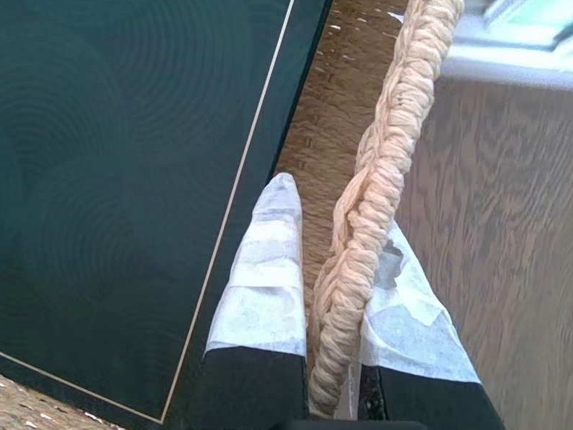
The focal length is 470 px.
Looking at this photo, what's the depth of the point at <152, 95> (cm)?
17.8 cm
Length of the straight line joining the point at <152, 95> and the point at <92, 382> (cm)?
12.8 cm
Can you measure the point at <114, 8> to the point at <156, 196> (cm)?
7.3 cm
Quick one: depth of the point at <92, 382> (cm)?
20.4 cm
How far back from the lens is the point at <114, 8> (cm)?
17.5 cm
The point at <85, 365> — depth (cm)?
20.5 cm
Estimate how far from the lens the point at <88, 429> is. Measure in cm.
20.0 cm
